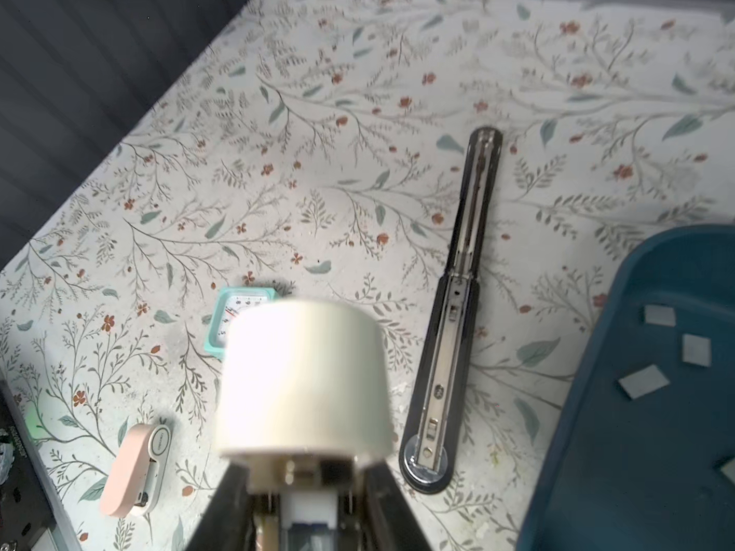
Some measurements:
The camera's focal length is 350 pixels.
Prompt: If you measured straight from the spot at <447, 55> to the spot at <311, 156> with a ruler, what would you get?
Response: roughly 8 in

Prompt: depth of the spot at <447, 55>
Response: roughly 17 in

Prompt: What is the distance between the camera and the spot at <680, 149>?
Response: roughly 13 in

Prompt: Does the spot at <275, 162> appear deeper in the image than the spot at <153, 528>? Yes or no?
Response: yes

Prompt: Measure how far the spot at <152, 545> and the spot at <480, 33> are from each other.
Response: roughly 23 in

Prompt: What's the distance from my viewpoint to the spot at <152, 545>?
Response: roughly 10 in

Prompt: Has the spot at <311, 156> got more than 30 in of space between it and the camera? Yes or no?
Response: no

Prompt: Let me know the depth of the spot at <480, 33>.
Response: roughly 17 in

